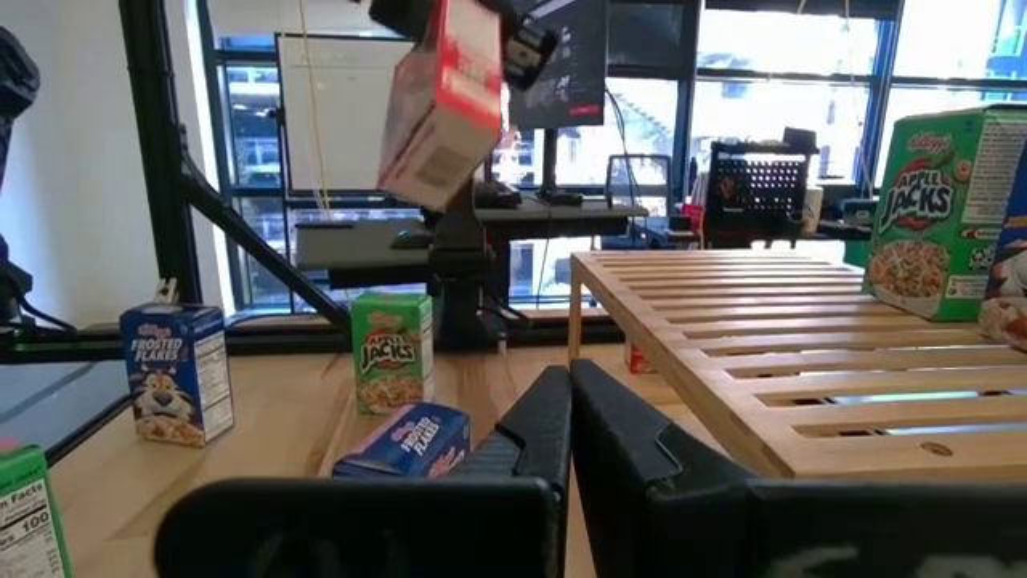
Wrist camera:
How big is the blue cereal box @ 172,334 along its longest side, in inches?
around 5.1 in
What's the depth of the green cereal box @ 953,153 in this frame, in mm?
around 296 mm
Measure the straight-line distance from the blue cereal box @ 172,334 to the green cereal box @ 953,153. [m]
around 0.594 m
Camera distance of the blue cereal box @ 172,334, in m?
around 0.457 m
